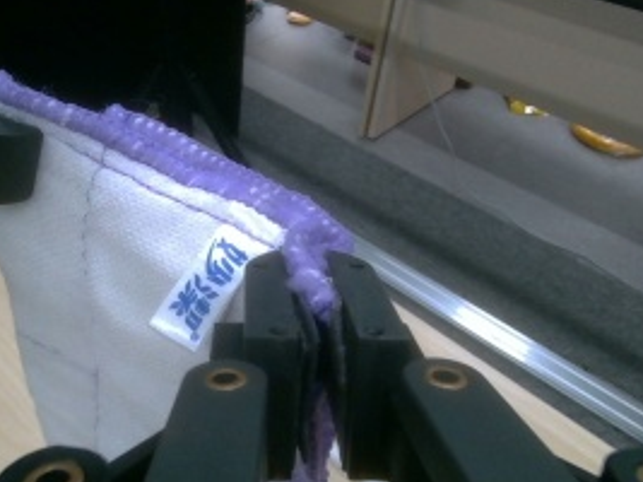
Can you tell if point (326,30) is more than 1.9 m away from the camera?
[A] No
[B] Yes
[B]
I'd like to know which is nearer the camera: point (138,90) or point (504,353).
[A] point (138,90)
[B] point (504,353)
[B]
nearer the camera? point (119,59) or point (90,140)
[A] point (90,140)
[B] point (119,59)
[A]
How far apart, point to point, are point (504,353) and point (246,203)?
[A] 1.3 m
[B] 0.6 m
[A]
